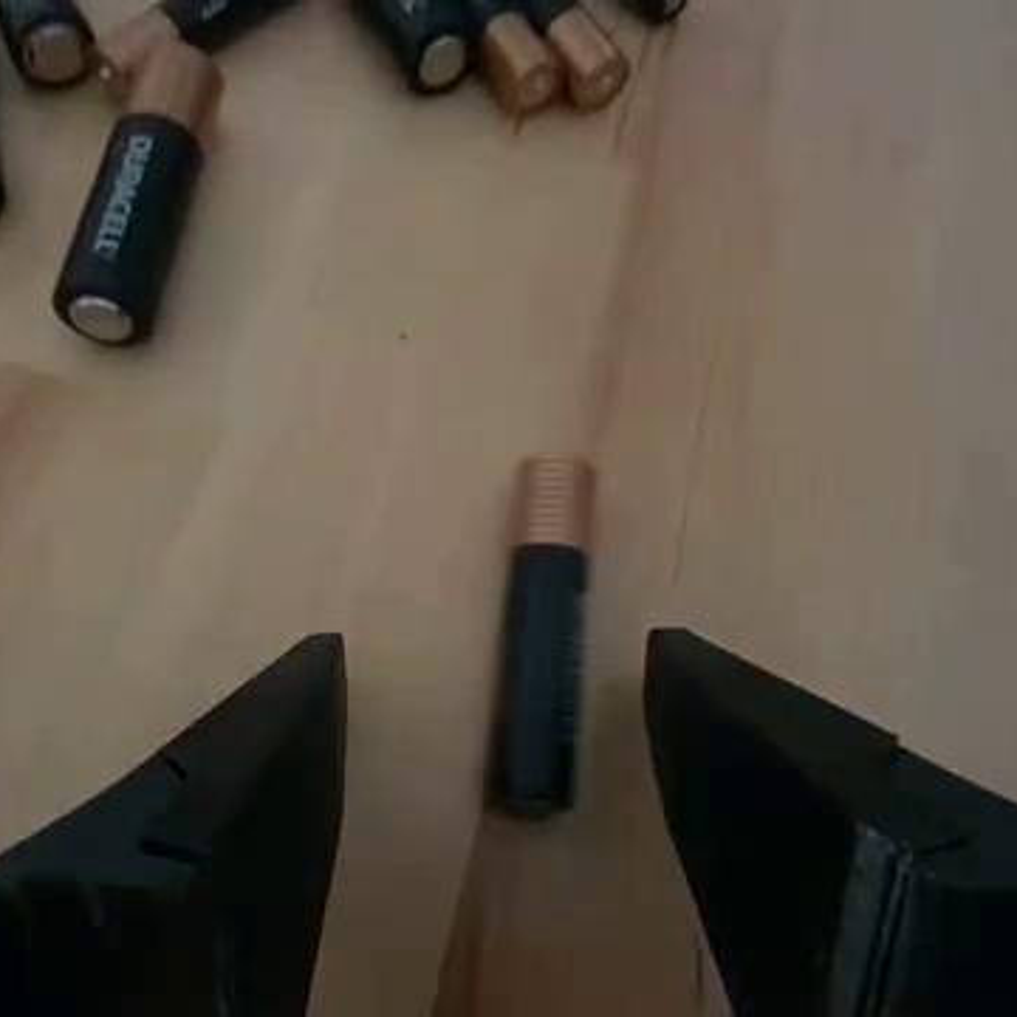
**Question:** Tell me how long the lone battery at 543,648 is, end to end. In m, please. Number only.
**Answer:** 0.046

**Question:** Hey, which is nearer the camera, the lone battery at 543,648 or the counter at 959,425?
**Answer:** lone battery

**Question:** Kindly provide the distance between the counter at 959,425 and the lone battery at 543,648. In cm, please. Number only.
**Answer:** 7.3

